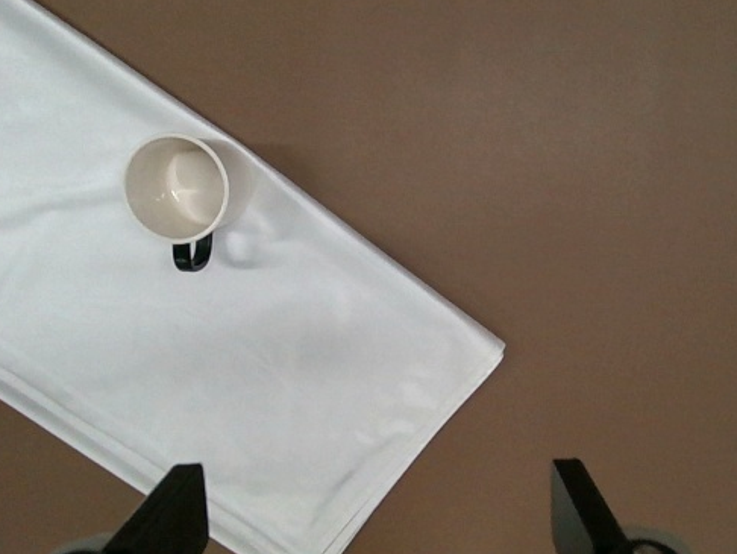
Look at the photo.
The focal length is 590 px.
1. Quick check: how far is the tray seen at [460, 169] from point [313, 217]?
I'd need a view that shows the tray, and this one doesn't.
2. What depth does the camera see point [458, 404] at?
0.567 meters or so.
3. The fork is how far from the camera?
No fork in view, so I can't say.
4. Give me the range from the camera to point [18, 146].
It's roughly 0.574 meters from the lens.
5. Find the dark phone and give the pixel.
There isn't a dark phone in this view.
